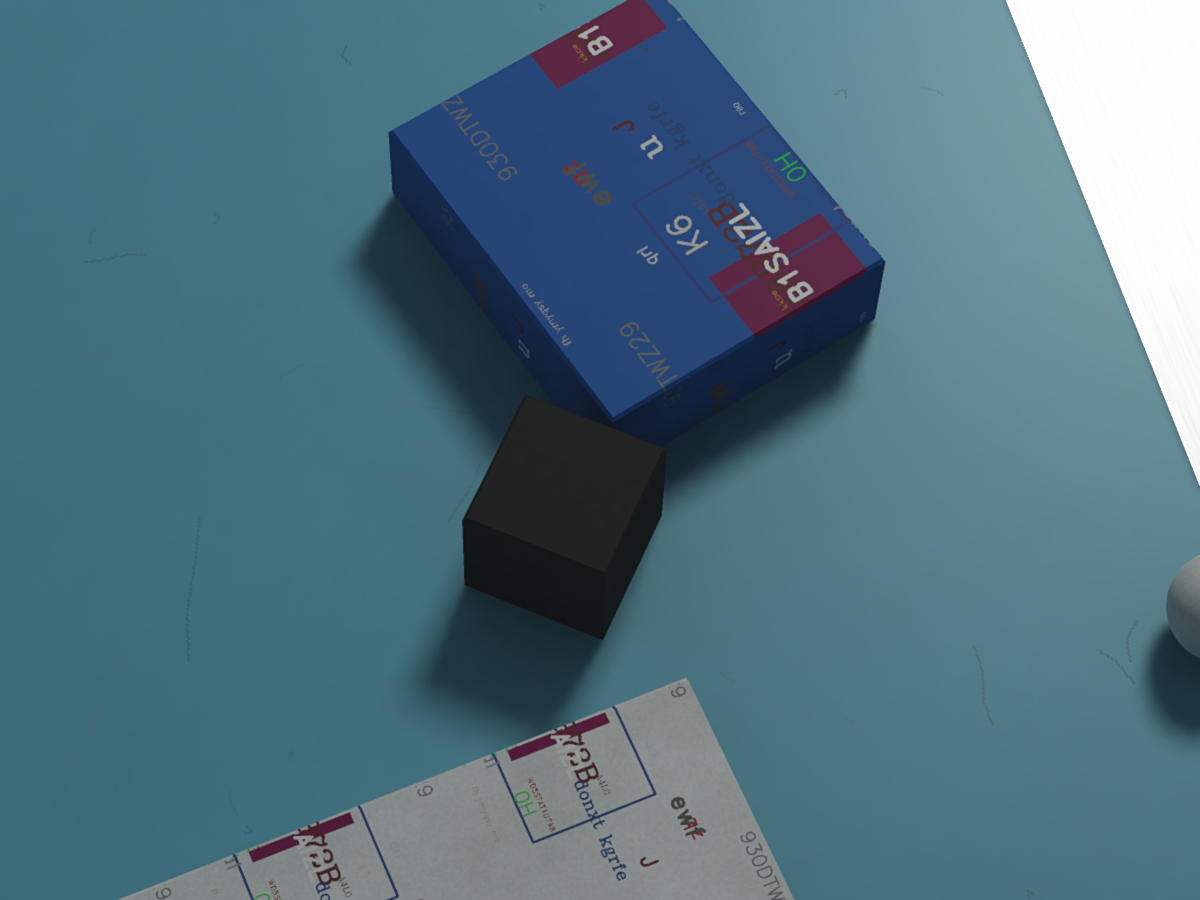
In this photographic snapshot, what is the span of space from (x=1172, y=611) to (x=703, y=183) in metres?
0.146

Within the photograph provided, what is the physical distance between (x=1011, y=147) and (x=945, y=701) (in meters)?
0.149

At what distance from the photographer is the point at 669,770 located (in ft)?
2.402

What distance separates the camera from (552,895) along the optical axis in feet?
2.356

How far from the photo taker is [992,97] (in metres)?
0.828

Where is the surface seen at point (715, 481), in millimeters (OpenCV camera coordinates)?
(27, 7, 777)

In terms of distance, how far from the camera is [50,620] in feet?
2.484

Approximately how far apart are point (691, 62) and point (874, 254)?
0.067 meters

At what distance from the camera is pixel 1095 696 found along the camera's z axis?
2.472 feet

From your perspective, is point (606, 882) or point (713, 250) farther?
point (713, 250)

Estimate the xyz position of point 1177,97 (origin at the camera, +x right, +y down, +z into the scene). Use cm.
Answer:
(14.2, -8.7, 82.8)

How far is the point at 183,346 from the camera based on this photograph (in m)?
0.791

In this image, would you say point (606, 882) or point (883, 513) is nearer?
point (606, 882)

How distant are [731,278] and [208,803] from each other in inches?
6.58

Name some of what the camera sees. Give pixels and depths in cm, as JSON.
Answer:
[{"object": "block", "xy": [563, 516], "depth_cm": 73.4}]

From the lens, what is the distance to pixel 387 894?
718 mm

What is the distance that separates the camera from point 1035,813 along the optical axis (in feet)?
2.429
